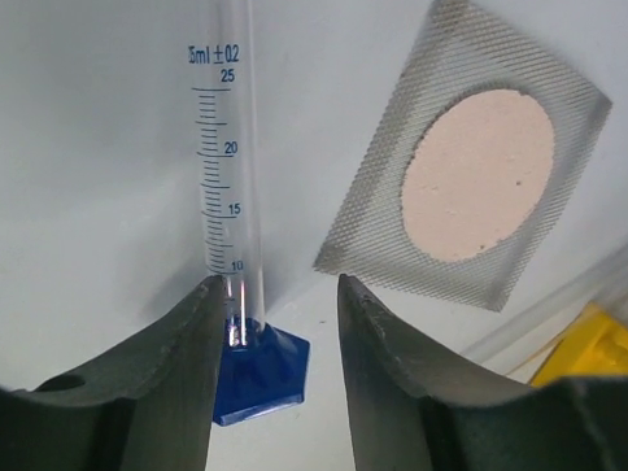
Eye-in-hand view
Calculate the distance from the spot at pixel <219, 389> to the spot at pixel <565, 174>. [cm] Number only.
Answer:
20.7
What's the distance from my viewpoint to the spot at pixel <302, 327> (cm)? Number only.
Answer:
23.3
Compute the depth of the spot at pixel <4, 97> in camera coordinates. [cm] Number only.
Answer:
14.3
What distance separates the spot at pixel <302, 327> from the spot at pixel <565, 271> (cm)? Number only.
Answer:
17.0
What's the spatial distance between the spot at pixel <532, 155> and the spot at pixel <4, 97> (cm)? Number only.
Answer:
22.5
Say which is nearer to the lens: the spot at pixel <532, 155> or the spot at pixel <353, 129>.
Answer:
spot at pixel <353, 129>
